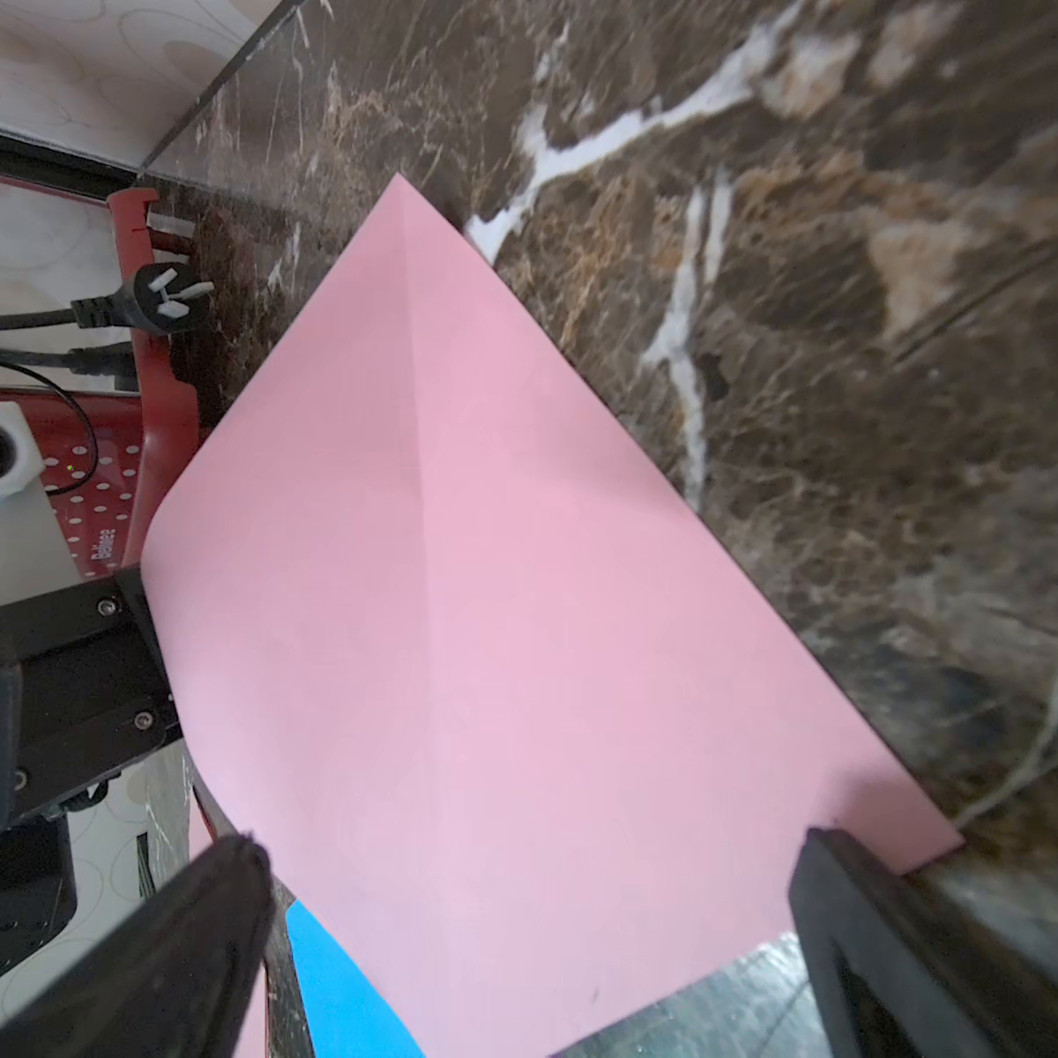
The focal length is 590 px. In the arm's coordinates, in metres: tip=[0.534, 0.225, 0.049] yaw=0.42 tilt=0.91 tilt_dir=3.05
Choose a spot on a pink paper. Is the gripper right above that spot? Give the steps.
Pink paper: at (526, 740)
Spot straight below the gripper: (663, 791)
Gap right in the picture ≈ -0.038 m
Gap up in the picture ≈ -0.001 m
Picture right, in the arm's axes = (cos(yaw), sin(yaw)) = (cos(0.42), sin(0.42)) = (0.913, 0.408)
Picture up, in the arm's axes = (-sin(yaw), cos(yaw)) = (-0.408, 0.913)
Move = gap right * picture right + gap up * picture up = -0.038 * (0.913, 0.408) + (-0.001) * (-0.408, 0.913) = (-0.034, -0.016) m
New position = tip + move = (0.534, 0.225) + (-0.034, -0.016) = (0.500, 0.209) m
Distance to move = sqrt((-0.034)^2 + (-0.016)^2) = 0.038 m
Lined up (within 0.02 m)? 0.038 >= 0.02, so no
